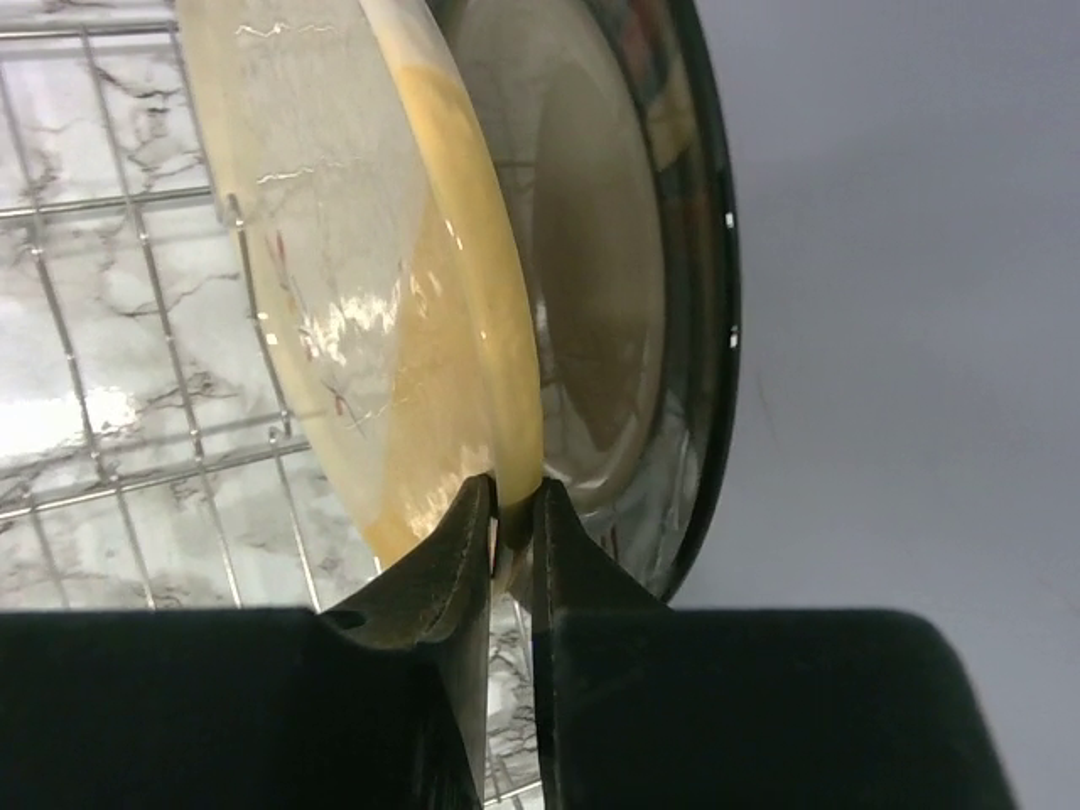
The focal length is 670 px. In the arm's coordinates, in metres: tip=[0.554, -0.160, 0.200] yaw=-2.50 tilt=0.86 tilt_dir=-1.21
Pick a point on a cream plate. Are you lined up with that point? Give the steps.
Cream plate: pixel (343, 135)
Going straight down, the gripper lands at: (517, 496)
Error right in the image: about -0.035 m
Error up in the image: about 0.087 m
Image right, in the arm's axes = (cos(yaw), sin(yaw)) = (cos(-2.50), sin(-2.50)) = (-0.801, -0.598)
Image up, in the arm's axes = (-sin(yaw), cos(yaw)) = (0.598, -0.801)
Move = error right * image right + error up * image up = -0.035 * (-0.801, -0.598) + 0.087 * (0.598, -0.801) = (0.080, -0.049) m
Target = tip + move = (0.554, -0.160) + (0.080, -0.049) = (0.634, -0.209) m
Distance to move = sqrt(0.080^2 + (-0.049)^2) = 0.094 m
Lined up (within 0.02 m)? 0.094 >= 0.02, so no
